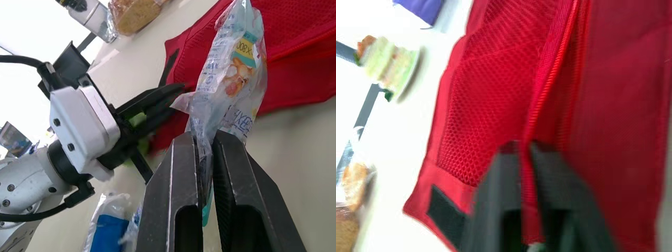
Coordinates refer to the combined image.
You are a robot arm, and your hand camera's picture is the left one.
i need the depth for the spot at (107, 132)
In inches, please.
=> 6.3 in
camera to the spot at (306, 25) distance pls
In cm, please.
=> 16.2 cm
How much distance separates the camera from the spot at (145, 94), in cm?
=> 22.3 cm
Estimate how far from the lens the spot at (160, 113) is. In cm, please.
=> 22.1 cm
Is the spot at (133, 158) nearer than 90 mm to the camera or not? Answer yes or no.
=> no
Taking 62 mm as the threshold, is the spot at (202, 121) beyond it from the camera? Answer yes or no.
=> yes
